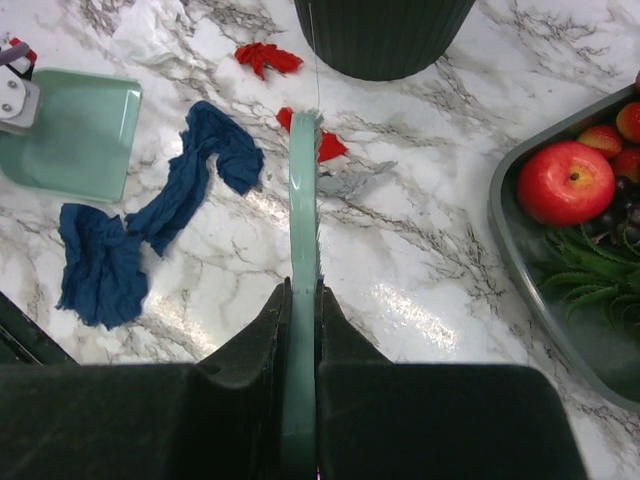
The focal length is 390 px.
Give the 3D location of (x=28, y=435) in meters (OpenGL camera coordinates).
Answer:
(-0.022, -0.015, -0.030)

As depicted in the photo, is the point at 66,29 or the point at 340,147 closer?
the point at 340,147

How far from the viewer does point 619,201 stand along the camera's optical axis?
1.174 feet

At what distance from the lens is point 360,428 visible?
2.9 cm

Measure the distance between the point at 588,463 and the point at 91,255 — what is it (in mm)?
529

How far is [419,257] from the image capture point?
40.2 cm

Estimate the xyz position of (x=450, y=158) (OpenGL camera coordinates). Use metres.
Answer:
(0.136, 0.089, -0.417)

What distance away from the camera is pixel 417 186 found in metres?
0.413

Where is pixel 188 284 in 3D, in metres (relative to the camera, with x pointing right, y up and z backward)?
(-0.139, -0.044, -0.407)

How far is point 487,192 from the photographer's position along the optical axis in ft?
1.343

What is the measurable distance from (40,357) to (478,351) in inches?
17.74

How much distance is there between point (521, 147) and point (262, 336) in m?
0.340

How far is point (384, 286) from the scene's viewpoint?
0.399 metres

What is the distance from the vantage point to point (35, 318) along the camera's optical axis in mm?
408

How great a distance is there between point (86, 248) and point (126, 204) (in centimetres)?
6.1

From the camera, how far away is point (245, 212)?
0.417 metres

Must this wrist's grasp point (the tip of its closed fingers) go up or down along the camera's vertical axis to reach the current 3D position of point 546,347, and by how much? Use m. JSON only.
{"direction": "down", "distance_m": 0.084}

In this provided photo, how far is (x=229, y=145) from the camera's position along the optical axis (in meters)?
0.412

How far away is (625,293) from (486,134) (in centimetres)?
20.0

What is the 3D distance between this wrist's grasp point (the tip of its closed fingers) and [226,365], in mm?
75

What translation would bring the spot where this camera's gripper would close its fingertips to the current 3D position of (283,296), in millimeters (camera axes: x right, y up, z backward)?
(-7, 2, 20)

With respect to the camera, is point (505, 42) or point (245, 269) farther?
point (505, 42)

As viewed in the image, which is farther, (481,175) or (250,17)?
(250,17)

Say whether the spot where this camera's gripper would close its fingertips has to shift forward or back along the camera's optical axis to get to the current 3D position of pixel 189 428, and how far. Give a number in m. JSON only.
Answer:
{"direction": "back", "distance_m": 0.113}

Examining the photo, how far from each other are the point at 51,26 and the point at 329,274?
44.2 centimetres
